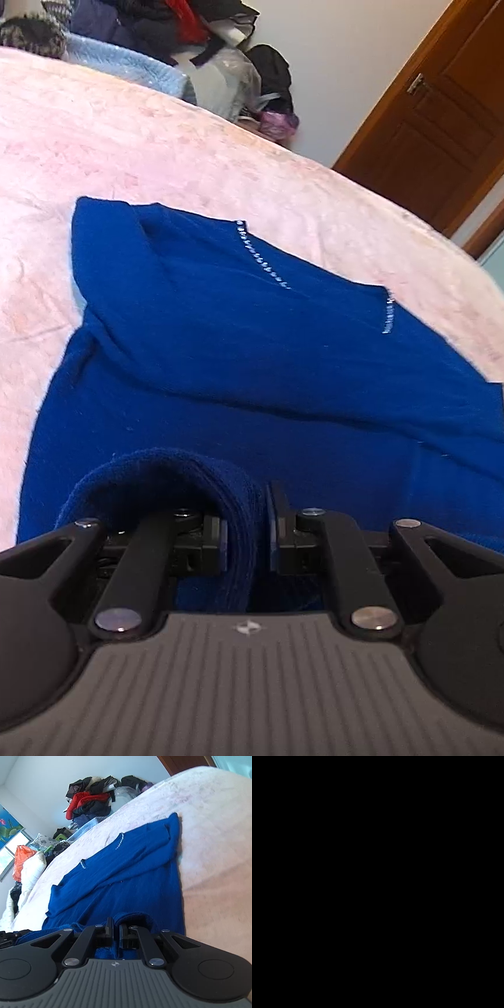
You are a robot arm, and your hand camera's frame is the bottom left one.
The distance from the camera to the orange bag at (x=21, y=861) is 1.141 m.
The depth of pixel (x=215, y=832) is 0.205 m.
Going straight from the orange bag at (x=21, y=861) to pixel (x=100, y=806) covers 1.219 m.
Pixel (x=228, y=818) lies at roughly 0.200 m from the camera.
Pixel (x=14, y=848) lies at a distance from pixel (x=199, y=793) of about 3.000 m.
Looking through the camera, pixel (x=14, y=848) is about 2.129 m away.
